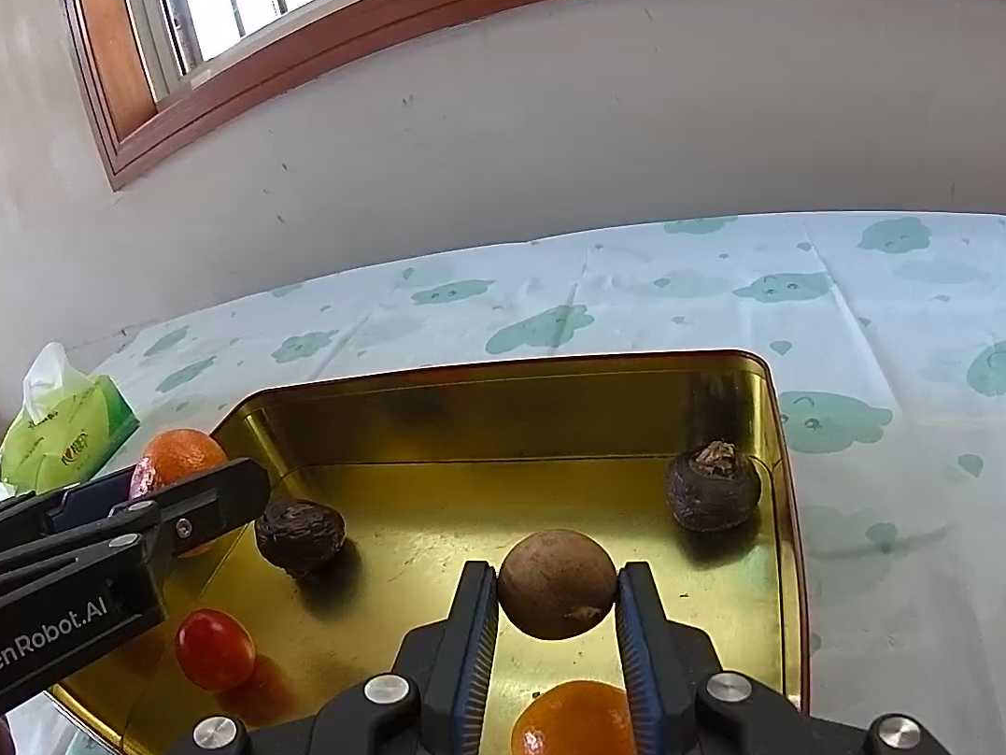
Compared to the small brown round fruit located at column 559, row 583, is the dark wrinkled fruit located at column 713, row 489 more to the left or to the right in this photo?
Right

Seen from the camera, does the gold tray located at column 504, row 406 have to move closer or farther to get over to the small brown round fruit located at column 559, row 583?
Closer

If the robot picked up the small brown round fruit located at column 559, row 583, which way would it have to carry it in the image to reach the gold tray located at column 504, row 406, down or up?
Up

Which horizontal direction does the dark wrinkled fruit located at column 713, row 489 take toward the gold tray located at column 504, row 406 in this image, right or left?
Left

To be at the dark wrinkled fruit located at column 713, row 489, must the small brown round fruit located at column 559, row 583 go farther from the camera or closer to it?
Farther

Is the small brown round fruit located at column 559, row 583 less than 0.4 inches wide from edge to edge? True or false?
False

